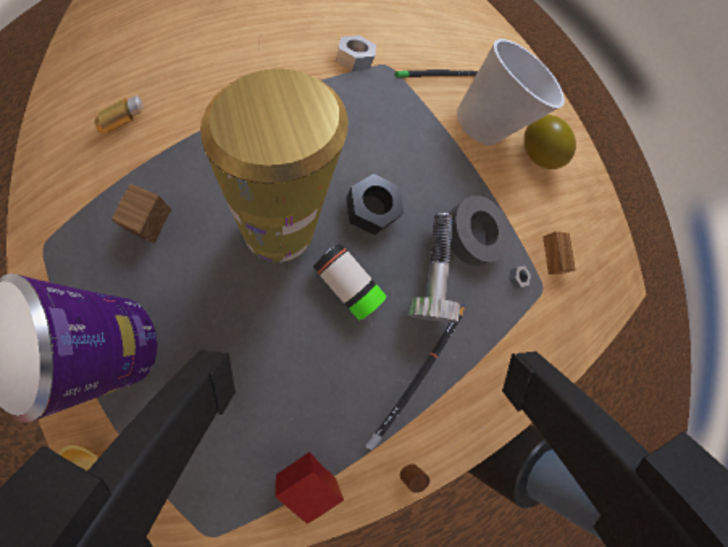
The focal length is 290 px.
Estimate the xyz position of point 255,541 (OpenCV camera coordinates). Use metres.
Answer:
(-0.088, 0.227, 0.163)

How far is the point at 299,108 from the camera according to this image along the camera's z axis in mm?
88

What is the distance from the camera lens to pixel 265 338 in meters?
0.20

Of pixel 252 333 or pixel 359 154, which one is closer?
pixel 252 333

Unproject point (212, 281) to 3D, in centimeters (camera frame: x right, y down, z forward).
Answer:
(-11.0, 0.6, 19.4)

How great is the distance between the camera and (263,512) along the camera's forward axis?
0.17 meters

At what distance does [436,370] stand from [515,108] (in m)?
0.24

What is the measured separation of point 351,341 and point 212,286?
11.0cm

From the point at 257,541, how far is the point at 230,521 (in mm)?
31

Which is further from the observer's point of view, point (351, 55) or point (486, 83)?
point (351, 55)

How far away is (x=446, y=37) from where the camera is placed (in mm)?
316

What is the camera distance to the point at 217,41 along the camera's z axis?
0.23m

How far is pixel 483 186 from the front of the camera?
272 mm

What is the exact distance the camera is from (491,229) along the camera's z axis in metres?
0.25

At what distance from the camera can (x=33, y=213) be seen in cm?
15.0

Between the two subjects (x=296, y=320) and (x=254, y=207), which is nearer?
(x=254, y=207)

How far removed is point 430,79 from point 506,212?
6.89 inches
